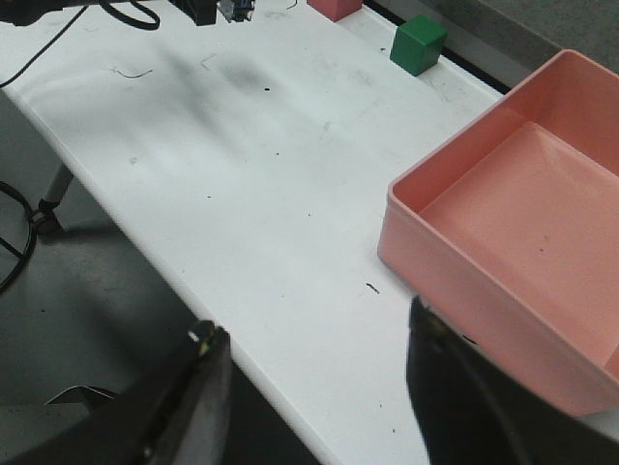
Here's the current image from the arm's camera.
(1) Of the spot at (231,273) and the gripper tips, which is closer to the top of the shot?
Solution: The spot at (231,273).
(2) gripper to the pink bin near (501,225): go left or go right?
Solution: Right.
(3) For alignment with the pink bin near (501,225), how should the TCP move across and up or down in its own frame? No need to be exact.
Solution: Right 0.20 m, down 0.11 m.
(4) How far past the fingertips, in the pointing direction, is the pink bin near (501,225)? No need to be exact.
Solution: Approximately 0.38 m.
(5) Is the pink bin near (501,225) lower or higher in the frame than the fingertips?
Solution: Higher.
